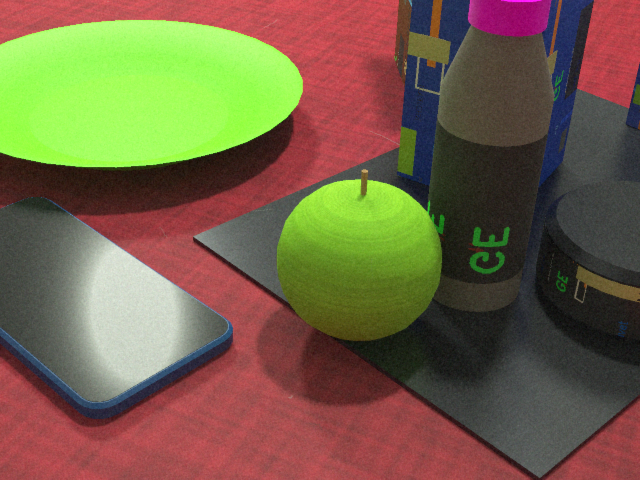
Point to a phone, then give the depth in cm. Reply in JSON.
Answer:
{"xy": [95, 312], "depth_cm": 39.3}

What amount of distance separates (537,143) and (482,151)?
2.3 centimetres

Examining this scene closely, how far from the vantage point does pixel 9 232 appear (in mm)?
442

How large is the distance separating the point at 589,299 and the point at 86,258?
220mm

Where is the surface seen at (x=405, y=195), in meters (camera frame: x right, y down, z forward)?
(0.034, -0.018, 0.379)

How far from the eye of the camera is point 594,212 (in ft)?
1.367

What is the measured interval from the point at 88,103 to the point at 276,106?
0.118 meters

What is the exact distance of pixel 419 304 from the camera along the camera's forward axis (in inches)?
14.53

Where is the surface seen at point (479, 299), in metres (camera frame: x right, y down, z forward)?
(0.069, 0.026, 0.408)

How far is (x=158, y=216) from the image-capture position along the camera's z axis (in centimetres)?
47.3

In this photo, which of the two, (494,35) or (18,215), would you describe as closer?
(494,35)

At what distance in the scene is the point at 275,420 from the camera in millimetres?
355

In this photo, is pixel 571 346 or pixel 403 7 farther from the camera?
pixel 403 7

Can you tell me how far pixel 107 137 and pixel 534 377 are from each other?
28.1 cm

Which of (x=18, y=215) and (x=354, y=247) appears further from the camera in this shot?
(x=18, y=215)

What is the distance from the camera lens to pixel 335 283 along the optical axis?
0.356 m

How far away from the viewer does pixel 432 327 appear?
0.401 metres

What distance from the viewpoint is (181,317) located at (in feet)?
1.287
